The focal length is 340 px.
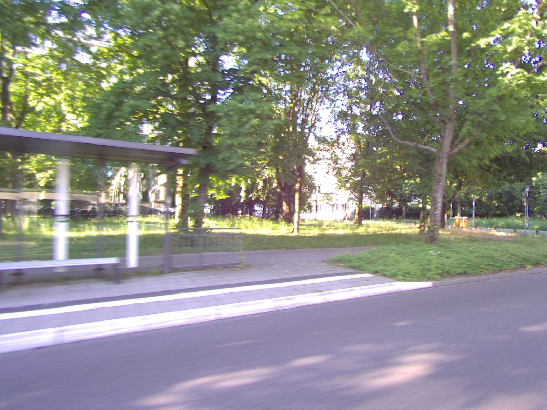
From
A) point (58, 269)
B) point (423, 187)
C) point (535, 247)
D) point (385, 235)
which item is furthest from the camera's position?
point (385, 235)

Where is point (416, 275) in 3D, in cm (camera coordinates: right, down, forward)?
(325, 154, 762)

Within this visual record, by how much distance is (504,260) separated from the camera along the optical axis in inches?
371

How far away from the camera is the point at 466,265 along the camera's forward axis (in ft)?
28.0

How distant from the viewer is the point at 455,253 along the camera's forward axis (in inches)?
350

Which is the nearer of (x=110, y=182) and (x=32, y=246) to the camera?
(x=32, y=246)

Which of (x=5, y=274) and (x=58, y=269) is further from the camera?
(x=5, y=274)

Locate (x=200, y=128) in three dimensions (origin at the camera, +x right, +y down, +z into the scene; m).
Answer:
(-2.42, -2.42, 11.16)

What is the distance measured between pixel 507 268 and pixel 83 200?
133 feet

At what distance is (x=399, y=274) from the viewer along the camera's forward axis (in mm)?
7510

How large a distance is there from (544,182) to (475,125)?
42.3m

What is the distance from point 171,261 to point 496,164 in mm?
22041

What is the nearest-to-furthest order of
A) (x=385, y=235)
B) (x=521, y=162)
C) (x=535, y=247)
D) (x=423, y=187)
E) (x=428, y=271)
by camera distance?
(x=428, y=271) → (x=535, y=247) → (x=423, y=187) → (x=385, y=235) → (x=521, y=162)

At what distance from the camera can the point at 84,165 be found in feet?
33.2

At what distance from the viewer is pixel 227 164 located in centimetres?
964

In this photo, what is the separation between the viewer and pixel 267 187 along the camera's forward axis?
33.7m

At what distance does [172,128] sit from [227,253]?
4079 millimetres

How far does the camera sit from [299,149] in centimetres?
1397

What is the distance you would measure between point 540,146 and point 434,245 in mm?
16962

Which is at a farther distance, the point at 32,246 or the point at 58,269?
the point at 32,246

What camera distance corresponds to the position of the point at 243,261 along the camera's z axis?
878cm

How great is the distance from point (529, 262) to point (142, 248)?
11.9 meters

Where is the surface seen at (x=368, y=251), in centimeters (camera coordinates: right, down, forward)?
(270, 128, 952)
